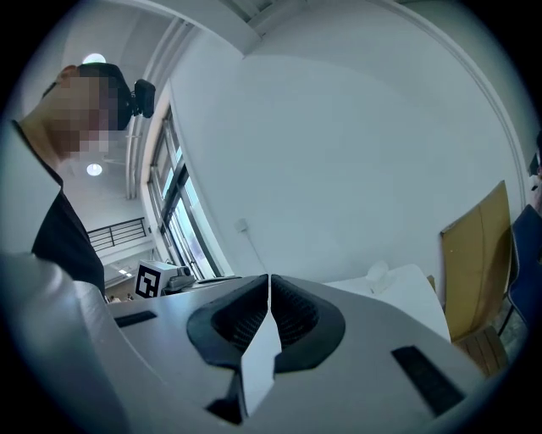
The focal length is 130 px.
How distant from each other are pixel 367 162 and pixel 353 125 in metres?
0.18

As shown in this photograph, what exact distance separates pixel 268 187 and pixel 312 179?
0.881ft

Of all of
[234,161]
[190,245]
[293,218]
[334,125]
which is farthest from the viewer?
[190,245]

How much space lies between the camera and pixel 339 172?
543 mm

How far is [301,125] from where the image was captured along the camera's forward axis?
577 millimetres

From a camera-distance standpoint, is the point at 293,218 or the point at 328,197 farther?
the point at 293,218

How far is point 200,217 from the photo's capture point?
1.82 meters

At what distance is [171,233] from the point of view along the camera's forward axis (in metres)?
2.83

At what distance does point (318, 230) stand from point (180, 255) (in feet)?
11.47

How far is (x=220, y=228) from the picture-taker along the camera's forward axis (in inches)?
41.87

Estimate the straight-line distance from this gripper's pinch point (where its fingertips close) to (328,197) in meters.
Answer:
0.58

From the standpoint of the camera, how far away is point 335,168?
1.793 feet

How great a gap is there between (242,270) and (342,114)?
49.36 inches

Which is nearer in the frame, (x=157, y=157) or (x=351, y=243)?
(x=351, y=243)

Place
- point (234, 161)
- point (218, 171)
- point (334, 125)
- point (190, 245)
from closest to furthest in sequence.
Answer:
point (334, 125) < point (234, 161) < point (218, 171) < point (190, 245)

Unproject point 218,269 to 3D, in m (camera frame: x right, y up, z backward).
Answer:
(-0.827, -0.851, -1.834)

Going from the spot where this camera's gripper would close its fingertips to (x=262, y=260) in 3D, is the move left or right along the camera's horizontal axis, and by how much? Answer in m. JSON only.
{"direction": "left", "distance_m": 0.057}

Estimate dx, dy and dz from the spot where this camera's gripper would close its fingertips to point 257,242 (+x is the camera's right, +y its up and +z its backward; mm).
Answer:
(-97, -139, -779)

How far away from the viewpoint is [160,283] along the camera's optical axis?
172mm

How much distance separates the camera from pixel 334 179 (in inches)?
22.13

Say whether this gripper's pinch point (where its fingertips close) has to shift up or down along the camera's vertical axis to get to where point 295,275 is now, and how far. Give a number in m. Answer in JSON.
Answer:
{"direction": "down", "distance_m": 0.336}

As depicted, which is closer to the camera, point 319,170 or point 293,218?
point 319,170

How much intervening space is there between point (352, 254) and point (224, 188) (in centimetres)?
95.0

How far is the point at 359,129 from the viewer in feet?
1.47

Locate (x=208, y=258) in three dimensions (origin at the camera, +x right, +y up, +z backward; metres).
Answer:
(-0.988, -0.680, -1.834)

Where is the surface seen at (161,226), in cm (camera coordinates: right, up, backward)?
(-338.6, -36.7, -320.6)

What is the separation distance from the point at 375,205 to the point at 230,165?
2.991ft
